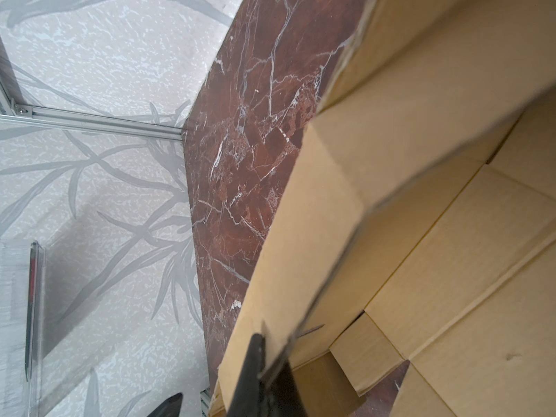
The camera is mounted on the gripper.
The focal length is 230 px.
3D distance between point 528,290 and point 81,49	704 millimeters
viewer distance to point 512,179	153 millimeters
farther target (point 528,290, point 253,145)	Point 253,145
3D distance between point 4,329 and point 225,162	477 millimeters
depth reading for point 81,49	444 millimeters
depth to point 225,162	467 millimeters
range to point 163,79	559 millimeters
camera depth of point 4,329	378 millimeters
